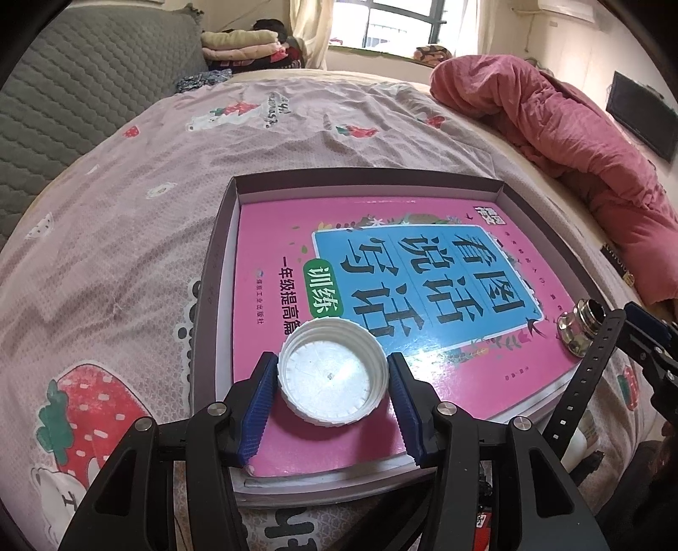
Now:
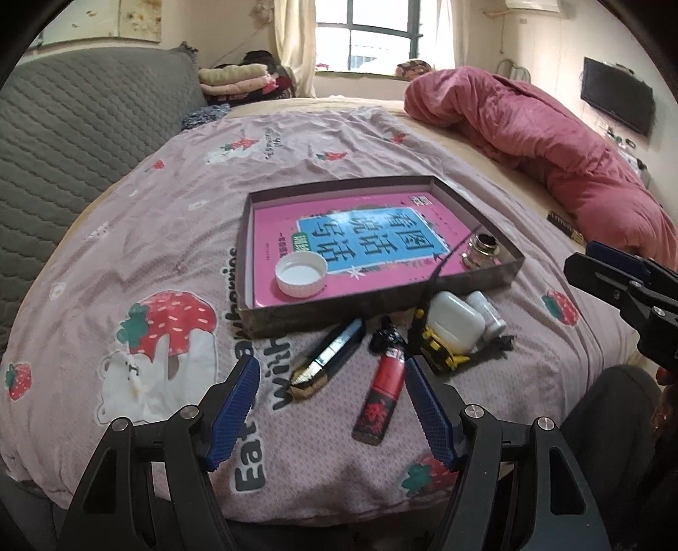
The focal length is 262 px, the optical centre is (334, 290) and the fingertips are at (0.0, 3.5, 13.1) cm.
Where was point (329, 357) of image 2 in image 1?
out of view
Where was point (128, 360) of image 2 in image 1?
[59, 486]
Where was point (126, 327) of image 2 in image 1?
[47, 422]
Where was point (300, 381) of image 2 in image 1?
out of view
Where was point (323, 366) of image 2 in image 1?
out of view
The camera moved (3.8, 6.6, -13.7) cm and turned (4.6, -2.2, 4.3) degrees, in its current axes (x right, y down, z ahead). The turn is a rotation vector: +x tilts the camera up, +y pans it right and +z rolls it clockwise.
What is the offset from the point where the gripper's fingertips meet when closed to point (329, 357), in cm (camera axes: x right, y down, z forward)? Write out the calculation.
Match in image 1: out of view, so can't triangulate
Depth ≈ 19.1 cm
Right of the camera = (x − centre x) × depth / focal length = (329 − 334) × 19.1 / 262 = -0.4 cm
Down from the camera = (y − centre y) × depth / focal length = (357 − 290) × 19.1 / 262 = 4.9 cm
Offset = (right, down, depth) − fingertips = (-0.4, 4.9, 19.1) − (0.0, 3.5, 13.1) = (-0.4, 1.4, 6.0) cm
Is that point where the fingertips would close? no
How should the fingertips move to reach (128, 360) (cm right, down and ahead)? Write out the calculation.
Match in image 1: (59, 486)
Lens distortion: too large to triangulate
Depth ≈ 18.1 cm
Right of the camera ≈ -19.2 cm
Down from the camera ≈ 6.5 cm
Offset = (right, down, depth) − fingertips = (-19.2, 6.5, 18.1) − (0.0, 3.5, 13.1) = (-19.2, 3.0, 5.0) cm
Is that point where the fingertips would close? no
